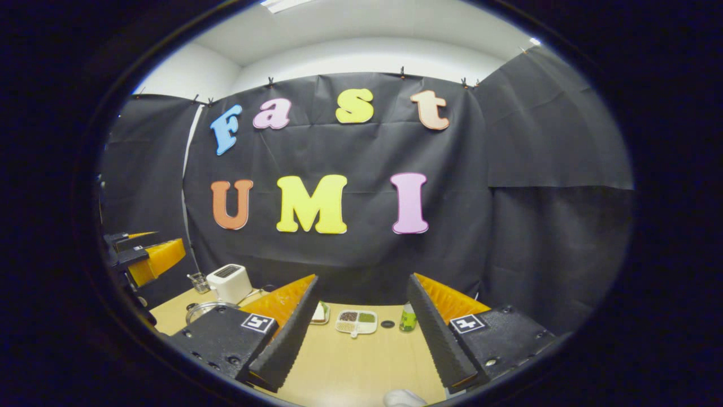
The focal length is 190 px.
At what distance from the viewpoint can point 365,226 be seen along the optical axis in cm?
83.5

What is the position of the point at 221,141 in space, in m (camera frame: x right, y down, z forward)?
(-0.826, -0.442, 0.752)

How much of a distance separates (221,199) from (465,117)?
1.43 metres

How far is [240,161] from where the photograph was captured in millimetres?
793

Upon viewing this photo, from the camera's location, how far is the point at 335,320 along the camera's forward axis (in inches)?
23.63

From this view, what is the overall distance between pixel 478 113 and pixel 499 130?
0.20 m

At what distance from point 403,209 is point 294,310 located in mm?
766

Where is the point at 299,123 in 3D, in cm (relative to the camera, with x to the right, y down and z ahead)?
(-34.0, -50.9, 83.0)

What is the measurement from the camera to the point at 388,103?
2.635 ft

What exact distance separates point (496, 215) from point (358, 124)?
862 mm

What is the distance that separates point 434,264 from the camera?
0.82 m

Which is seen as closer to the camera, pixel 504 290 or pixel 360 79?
pixel 504 290

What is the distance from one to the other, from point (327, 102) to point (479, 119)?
846 millimetres

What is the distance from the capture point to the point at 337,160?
83.5 centimetres

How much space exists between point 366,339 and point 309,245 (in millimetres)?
555

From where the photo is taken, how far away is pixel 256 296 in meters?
0.69

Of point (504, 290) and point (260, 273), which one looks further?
point (260, 273)

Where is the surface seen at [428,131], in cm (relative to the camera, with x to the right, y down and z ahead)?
(33.0, -43.2, 79.2)

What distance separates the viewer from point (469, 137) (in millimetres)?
768

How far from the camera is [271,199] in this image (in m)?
0.84
